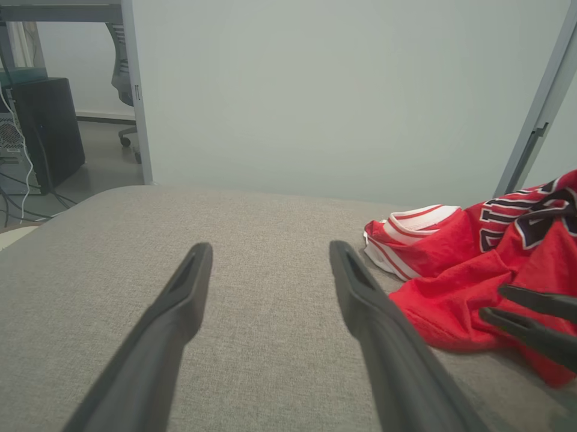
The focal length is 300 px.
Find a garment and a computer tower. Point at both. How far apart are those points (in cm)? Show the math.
Garment: pixel (555, 239), depth ≈ 22.8 cm
Computer tower: pixel (39, 99), depth ≈ 124.3 cm
Gap across the image ≈ 137.1 cm
Depth gap = 124.3 - 22.8 = 101.5 cm
Distance = sqrt(gap across the image^2 + depth gap^2) = sqrt(137.1^2 + 101.5^2) = 170.6 cm
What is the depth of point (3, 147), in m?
1.20
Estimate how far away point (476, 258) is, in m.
0.26
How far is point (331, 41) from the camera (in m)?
0.65
